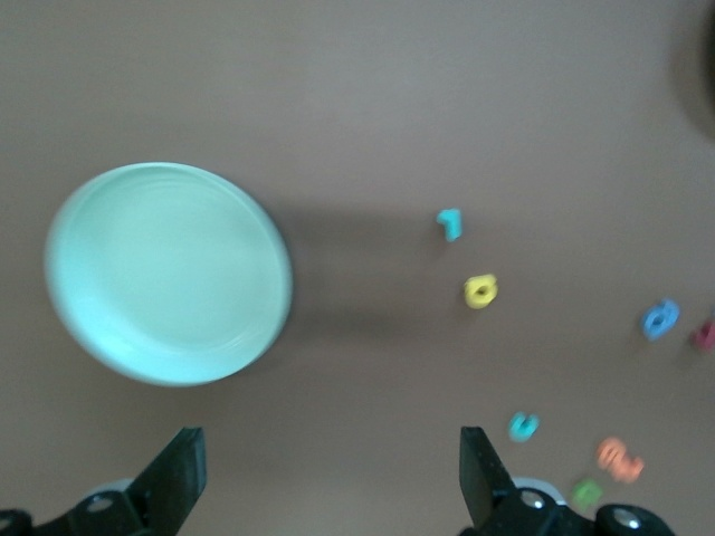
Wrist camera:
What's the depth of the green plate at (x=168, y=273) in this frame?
385 mm.
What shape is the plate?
The plate is round.
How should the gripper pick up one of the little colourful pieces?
Pinch it gently by its sides.
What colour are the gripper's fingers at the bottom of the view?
The gripper's fingers are black.
